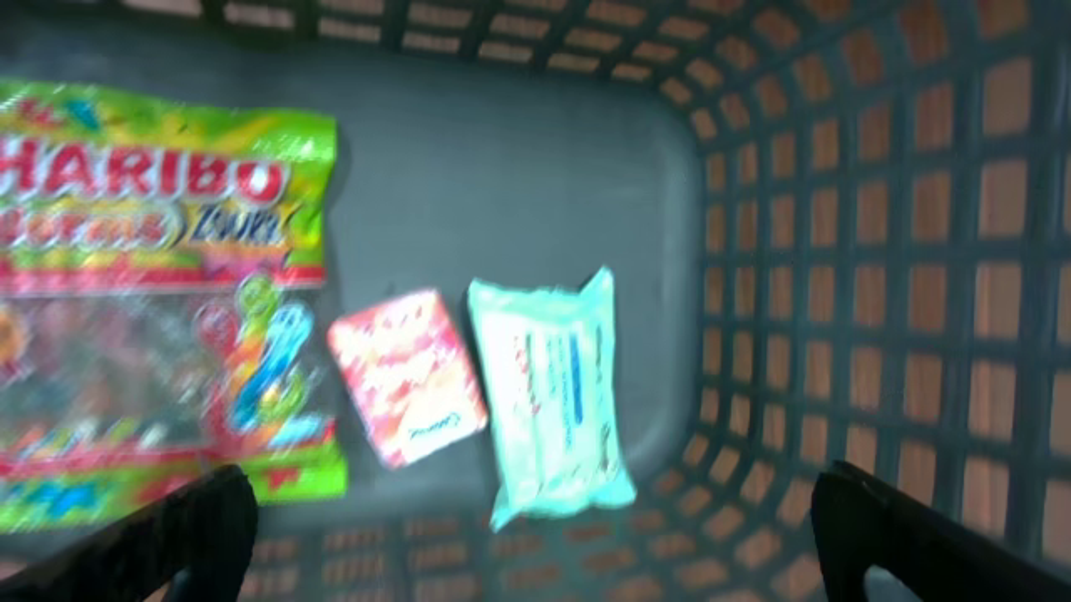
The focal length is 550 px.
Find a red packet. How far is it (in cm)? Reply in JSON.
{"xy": [395, 345], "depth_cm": 25.3}
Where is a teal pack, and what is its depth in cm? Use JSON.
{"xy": [544, 328], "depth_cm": 27.6}
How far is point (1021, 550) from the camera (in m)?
0.179
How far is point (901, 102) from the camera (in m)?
0.209
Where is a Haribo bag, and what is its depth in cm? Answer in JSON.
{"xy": [161, 193], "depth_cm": 22.0}
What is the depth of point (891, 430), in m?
0.218
